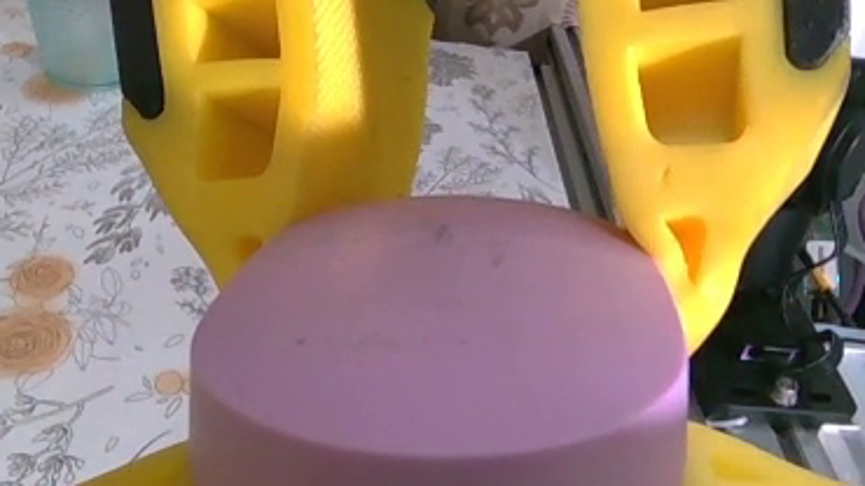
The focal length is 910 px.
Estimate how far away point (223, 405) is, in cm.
6.5
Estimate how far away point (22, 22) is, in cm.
61.5
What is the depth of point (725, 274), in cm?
9.5
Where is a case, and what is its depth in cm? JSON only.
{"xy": [440, 379], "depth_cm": 6.5}
